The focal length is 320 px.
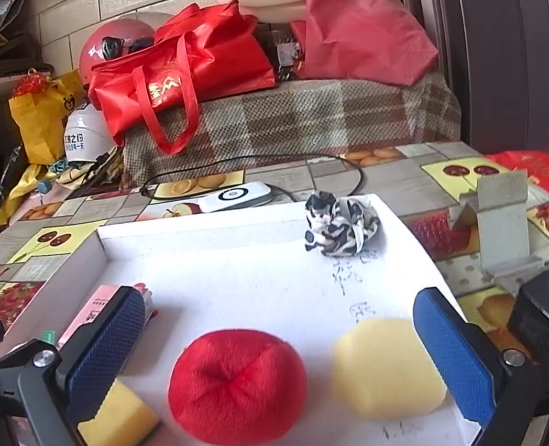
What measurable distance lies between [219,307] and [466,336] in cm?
19.5

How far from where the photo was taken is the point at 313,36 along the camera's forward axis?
1.772ft

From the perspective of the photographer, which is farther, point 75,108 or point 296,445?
point 75,108

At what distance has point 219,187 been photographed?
0.489m

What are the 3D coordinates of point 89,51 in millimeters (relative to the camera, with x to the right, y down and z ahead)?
(-479, -426, 642)

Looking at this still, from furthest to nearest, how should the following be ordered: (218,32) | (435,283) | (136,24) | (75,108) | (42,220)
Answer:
(75,108) > (136,24) > (218,32) > (42,220) > (435,283)

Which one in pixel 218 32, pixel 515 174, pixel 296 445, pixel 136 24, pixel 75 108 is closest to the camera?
pixel 296 445

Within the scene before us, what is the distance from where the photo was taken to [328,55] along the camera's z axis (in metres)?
0.551

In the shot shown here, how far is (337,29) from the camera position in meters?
0.515

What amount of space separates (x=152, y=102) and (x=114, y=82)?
0.118 metres

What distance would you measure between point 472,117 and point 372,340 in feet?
1.984

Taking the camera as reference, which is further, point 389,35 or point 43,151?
point 43,151

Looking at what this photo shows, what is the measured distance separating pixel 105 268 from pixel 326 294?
0.228 meters

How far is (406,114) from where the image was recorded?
21.53 inches

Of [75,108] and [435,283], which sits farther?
[75,108]

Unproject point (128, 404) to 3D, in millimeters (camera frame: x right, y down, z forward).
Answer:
(-76, 97, 138)

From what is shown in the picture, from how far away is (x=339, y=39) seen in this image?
51.8cm

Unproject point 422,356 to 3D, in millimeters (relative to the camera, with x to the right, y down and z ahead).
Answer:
(76, 71, 146)

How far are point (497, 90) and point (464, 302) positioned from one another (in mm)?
570

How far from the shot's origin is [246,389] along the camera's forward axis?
0.421 feet

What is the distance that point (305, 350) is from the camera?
19.5 centimetres

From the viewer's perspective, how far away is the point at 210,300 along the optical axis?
0.819ft
